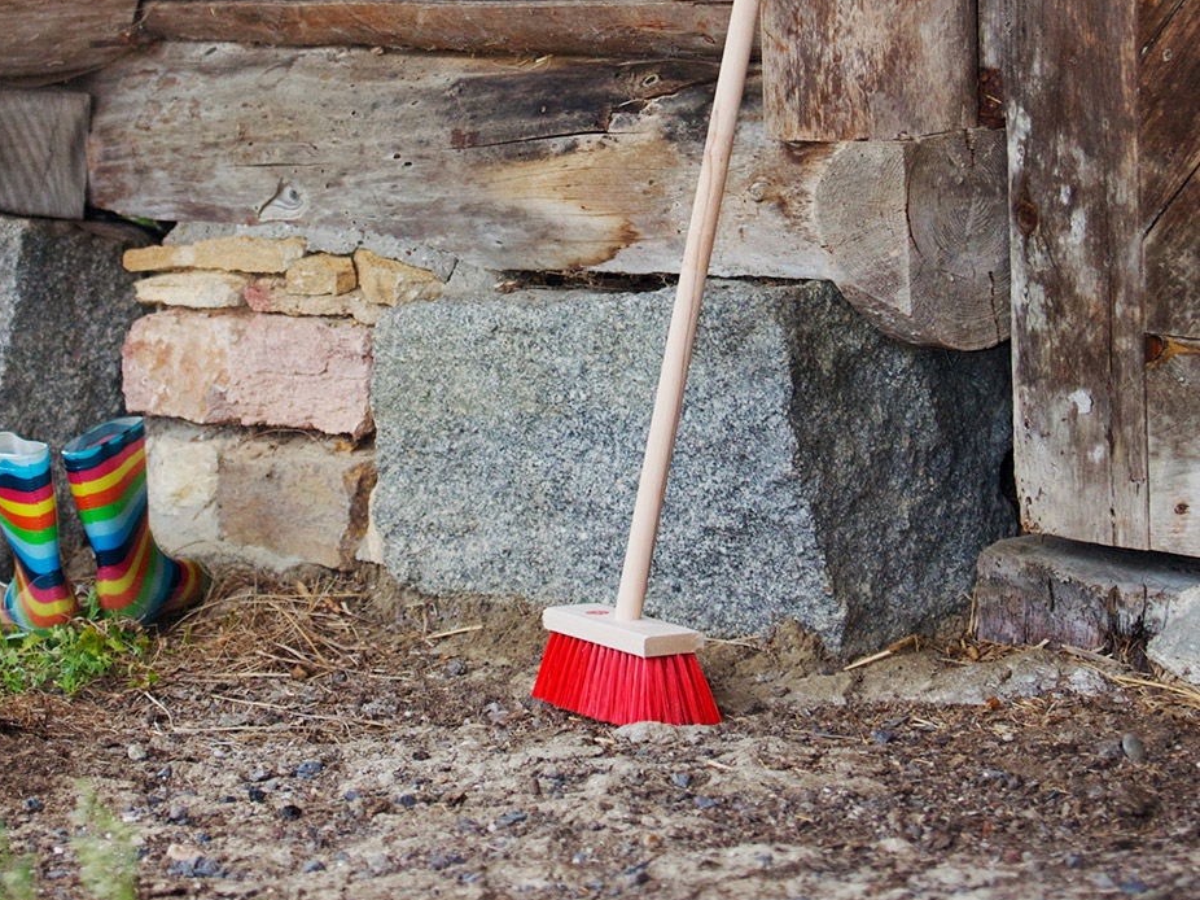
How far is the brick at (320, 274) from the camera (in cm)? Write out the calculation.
Opposite edges: (284, 274), (356, 274)
Actual span ≈ 12.6 cm
Span in the image = 356 - 284 = 72 px
Focal length ≈ 1830 px
Distance = focal length · actual span / span in the image = 1830 · 12.6 / 72 = 320.2 cm
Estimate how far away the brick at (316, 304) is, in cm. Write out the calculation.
Opposite edges: (243, 294), (385, 309)
Actual span ≈ 25.3 cm
Span in the image = √((385 - 243)² + (309 - 294)²) = 143 px
Distance = focal length · actual span / span in the image = 1830 · 25.3 / 143 = 323.8 cm
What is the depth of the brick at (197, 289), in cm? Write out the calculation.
Opposite edges: (134, 289), (245, 289)
Actual span ≈ 20.5 cm
Span in the image = 245 - 134 = 111 px
Distance = focal length · actual span / span in the image = 1830 · 20.5 / 111 = 338.0 cm
